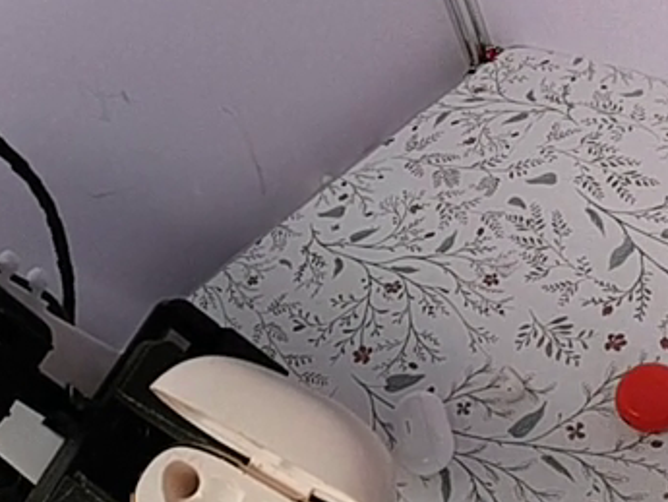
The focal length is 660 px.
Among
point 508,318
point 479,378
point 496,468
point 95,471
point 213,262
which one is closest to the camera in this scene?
point 95,471

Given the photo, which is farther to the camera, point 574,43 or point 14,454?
point 574,43

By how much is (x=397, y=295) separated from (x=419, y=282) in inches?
0.90

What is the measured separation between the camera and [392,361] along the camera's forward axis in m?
0.530

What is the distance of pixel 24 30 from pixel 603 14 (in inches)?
24.08

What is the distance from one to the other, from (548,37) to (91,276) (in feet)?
2.038

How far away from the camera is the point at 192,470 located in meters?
0.125

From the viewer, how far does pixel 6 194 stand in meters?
0.625

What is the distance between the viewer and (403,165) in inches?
28.71

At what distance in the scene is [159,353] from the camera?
183 mm

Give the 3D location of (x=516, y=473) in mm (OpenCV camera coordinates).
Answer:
(124, 146, 414)

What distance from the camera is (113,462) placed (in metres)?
0.173

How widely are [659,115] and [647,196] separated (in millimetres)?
129

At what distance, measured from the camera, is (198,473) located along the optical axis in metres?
0.125

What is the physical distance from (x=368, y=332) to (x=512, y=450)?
17.8 cm

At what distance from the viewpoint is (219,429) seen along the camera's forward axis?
11.5 cm

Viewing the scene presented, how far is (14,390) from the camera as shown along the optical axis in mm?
161

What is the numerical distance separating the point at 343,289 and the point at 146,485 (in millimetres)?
495

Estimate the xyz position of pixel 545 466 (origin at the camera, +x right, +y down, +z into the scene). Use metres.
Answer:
(0.144, 0.140, 0.410)

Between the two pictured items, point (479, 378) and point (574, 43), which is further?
point (574, 43)

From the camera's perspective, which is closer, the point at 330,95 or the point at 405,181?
the point at 405,181

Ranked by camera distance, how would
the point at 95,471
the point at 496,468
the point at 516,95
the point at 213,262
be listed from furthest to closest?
the point at 213,262
the point at 516,95
the point at 496,468
the point at 95,471

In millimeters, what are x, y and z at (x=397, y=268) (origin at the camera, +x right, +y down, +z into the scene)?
(59, 16, 611)
